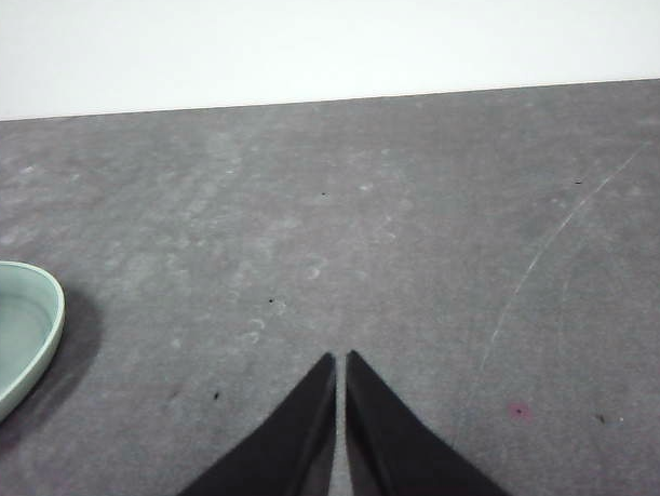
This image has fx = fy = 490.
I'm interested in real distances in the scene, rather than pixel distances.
The point at (185, 280) and the point at (387, 218) sit about 6.8 in from each other.
The distance from the camera to the point at (115, 407) is 10.7 in.
The point at (98, 244) sits 16.9 in from the camera.
